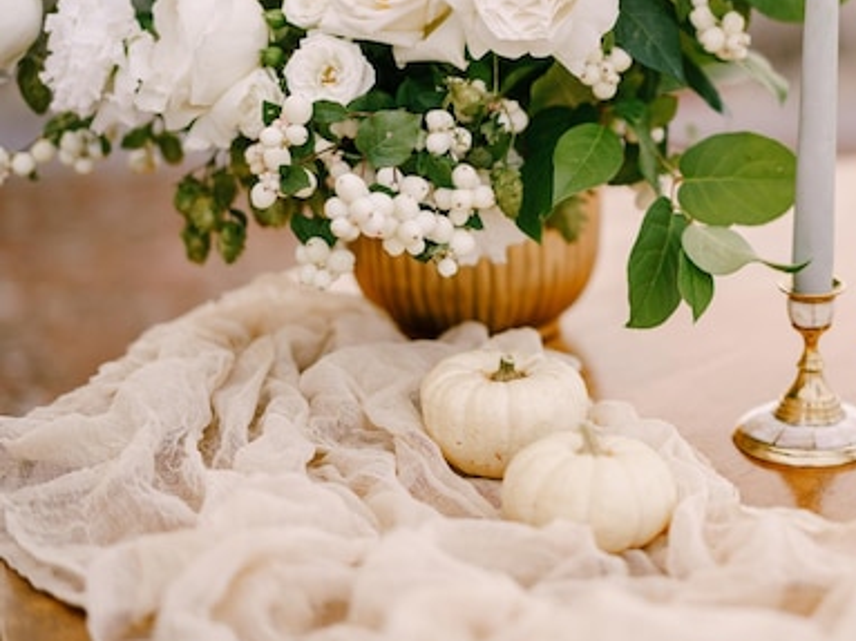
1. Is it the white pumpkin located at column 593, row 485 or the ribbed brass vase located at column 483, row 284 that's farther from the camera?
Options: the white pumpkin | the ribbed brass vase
the ribbed brass vase
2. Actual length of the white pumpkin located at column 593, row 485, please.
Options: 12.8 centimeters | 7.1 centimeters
7.1 centimeters
